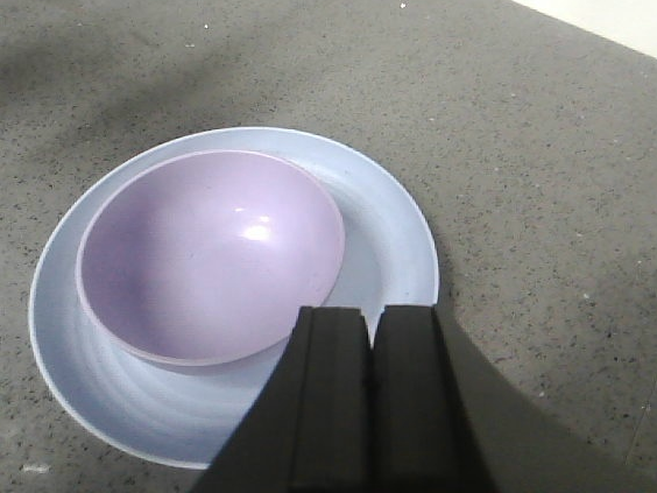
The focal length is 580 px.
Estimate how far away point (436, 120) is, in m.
0.477
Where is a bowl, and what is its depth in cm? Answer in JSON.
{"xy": [202, 259], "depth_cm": 35.7}
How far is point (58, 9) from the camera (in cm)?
53.8
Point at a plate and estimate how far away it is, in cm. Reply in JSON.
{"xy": [160, 414], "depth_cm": 29.3}
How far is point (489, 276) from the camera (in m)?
0.377
